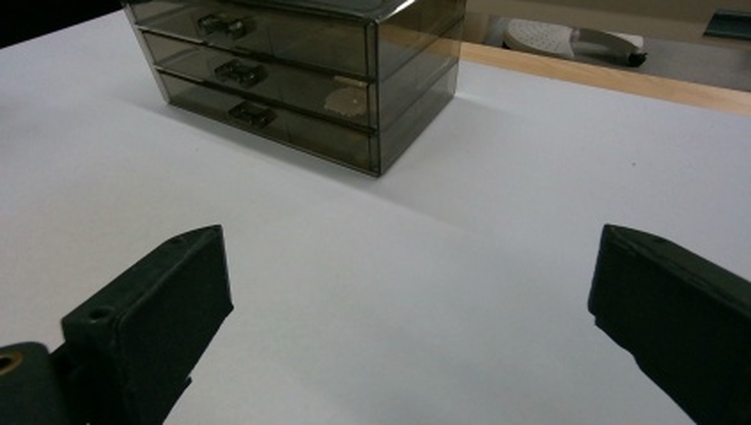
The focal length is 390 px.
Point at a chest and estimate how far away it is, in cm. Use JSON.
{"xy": [301, 71], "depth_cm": 24.4}
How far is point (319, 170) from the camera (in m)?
0.276
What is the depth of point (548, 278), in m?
0.203
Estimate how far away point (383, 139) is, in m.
0.247
